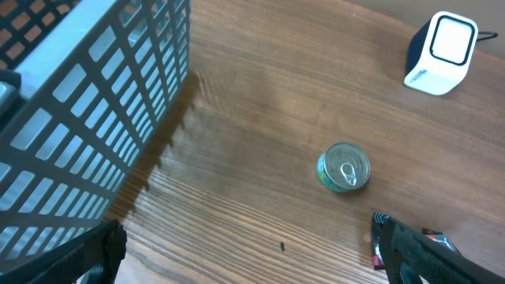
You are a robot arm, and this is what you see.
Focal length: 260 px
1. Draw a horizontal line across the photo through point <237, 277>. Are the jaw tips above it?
Yes.
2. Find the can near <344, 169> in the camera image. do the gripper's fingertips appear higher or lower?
The gripper's fingertips are lower in the camera image.
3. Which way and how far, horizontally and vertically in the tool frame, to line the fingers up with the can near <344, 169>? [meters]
Move 0.140 meters to the right and 0.135 meters down.
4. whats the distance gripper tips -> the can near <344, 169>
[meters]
About 0.326 meters straight-line.
